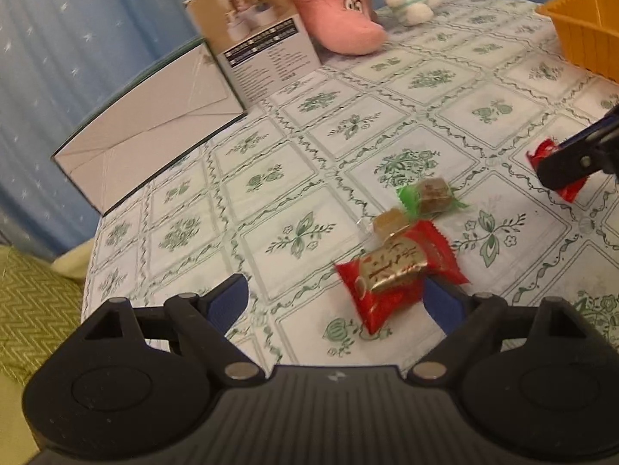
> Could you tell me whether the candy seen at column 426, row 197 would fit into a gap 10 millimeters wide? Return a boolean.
false
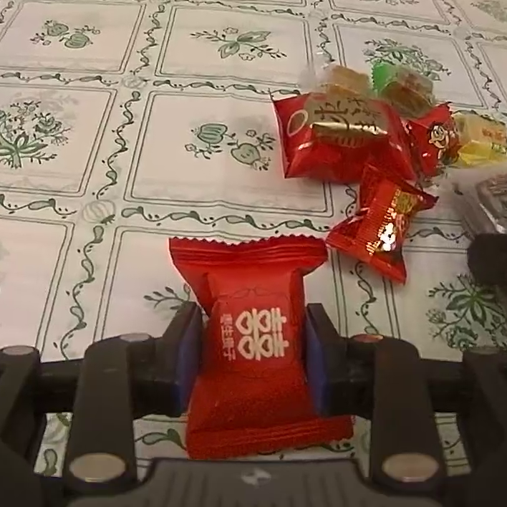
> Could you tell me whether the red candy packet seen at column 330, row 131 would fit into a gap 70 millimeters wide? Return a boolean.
true
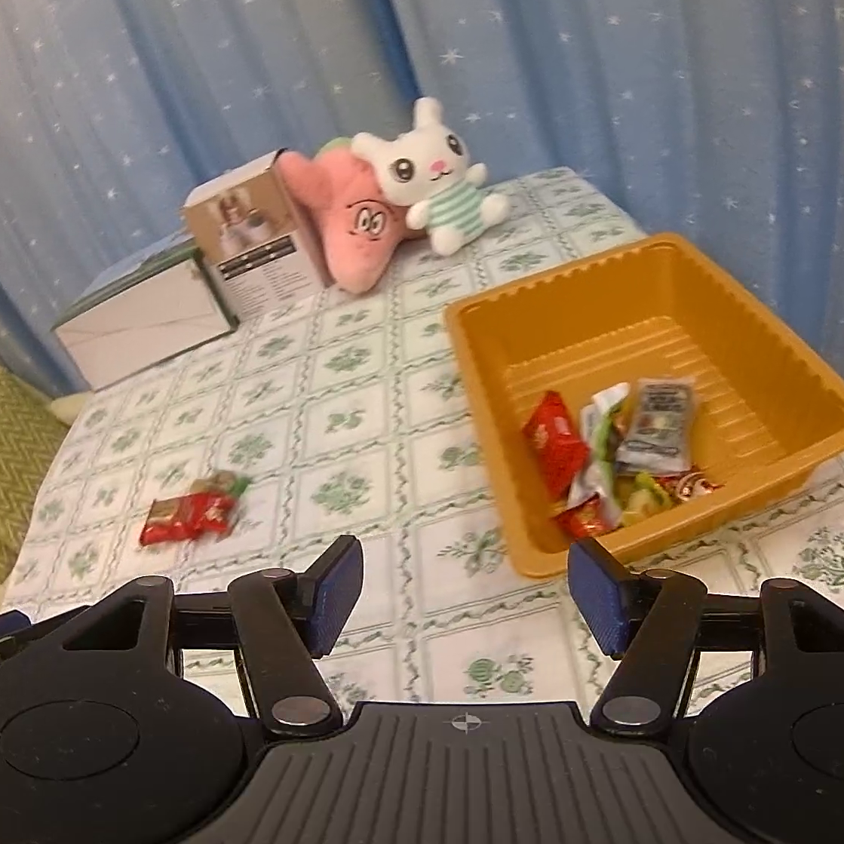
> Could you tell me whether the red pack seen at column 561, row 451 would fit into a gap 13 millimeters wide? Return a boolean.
false
